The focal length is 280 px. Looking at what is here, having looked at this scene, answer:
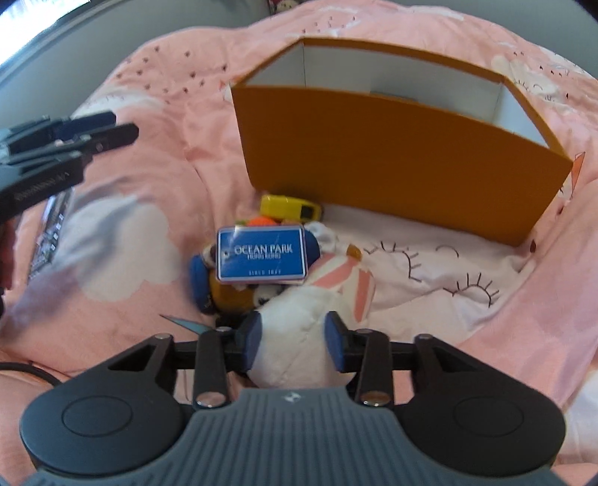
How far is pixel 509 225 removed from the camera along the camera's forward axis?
0.21 meters

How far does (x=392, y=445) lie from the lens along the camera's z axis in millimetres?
39

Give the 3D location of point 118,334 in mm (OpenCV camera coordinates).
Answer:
(-114, 53, 150)

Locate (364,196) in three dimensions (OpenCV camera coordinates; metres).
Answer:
(0.066, -0.052, 0.254)

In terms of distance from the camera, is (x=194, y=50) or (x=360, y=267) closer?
(x=360, y=267)

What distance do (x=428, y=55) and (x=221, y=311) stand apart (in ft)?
1.30

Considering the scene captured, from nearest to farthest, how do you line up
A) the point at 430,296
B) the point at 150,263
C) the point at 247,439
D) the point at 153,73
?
the point at 247,439, the point at 150,263, the point at 430,296, the point at 153,73

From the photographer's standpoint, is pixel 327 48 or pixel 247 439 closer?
pixel 247 439

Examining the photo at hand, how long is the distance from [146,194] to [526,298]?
363 millimetres

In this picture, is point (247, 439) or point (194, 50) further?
point (194, 50)

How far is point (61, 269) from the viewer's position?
155mm

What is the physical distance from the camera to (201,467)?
0.04 metres

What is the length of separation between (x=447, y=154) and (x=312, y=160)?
0.381 feet

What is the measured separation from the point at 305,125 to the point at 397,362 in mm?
190

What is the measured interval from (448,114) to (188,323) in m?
0.24

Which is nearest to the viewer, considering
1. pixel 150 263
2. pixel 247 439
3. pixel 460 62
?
pixel 247 439

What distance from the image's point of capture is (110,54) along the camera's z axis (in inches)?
34.01

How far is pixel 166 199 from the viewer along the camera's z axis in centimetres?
24.5

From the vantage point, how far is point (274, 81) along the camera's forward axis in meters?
0.28

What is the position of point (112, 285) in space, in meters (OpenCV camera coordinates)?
(-0.128, 0.023, 0.166)

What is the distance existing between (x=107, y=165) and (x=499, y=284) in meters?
0.42

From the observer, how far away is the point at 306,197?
0.28 metres

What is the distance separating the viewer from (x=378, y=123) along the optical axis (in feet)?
0.62
